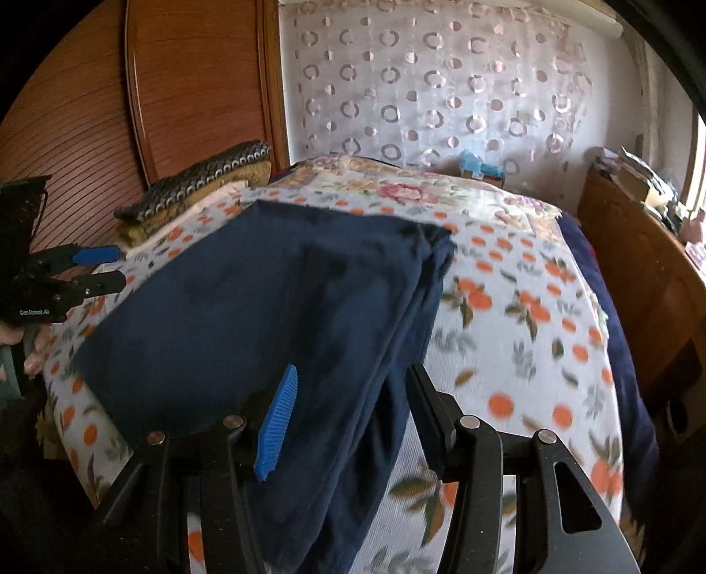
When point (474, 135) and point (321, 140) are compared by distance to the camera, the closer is point (474, 135).
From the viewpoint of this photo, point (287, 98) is 1.65 meters away.
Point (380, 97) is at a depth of 1.48 meters.
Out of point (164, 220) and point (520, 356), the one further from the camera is point (164, 220).
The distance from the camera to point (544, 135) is 1.21 meters.
